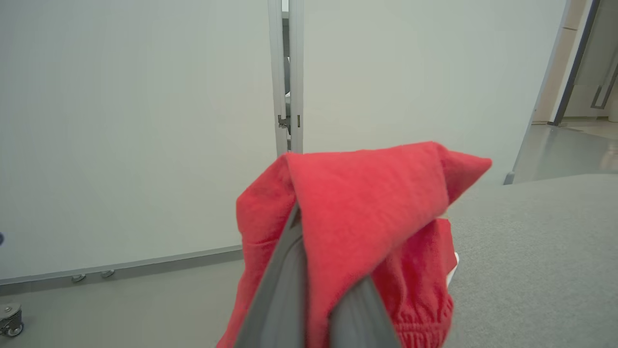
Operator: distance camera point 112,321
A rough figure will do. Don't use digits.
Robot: fifty-seven centimetres
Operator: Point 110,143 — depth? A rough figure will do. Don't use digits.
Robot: fifty-six centimetres
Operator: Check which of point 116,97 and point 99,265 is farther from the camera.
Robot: point 99,265
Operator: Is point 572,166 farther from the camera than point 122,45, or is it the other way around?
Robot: point 572,166
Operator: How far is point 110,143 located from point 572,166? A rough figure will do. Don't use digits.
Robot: two hundred seventy-five centimetres
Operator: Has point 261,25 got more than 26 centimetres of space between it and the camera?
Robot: yes
